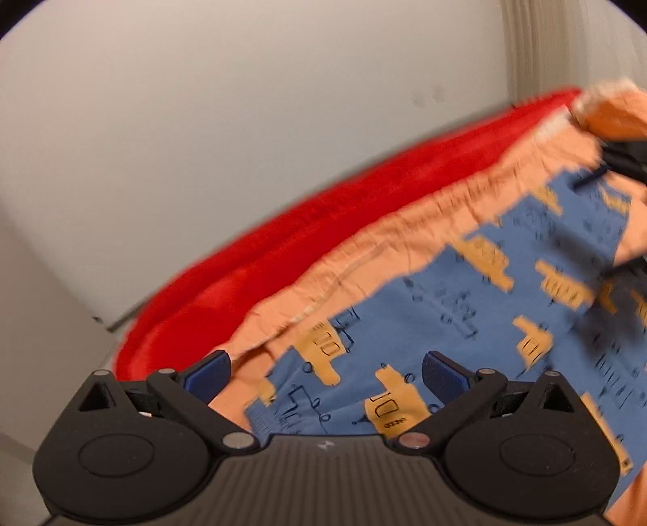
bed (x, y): (364, 247)
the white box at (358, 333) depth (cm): can't see any white box
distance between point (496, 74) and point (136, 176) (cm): 223.6
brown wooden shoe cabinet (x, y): not in this picture
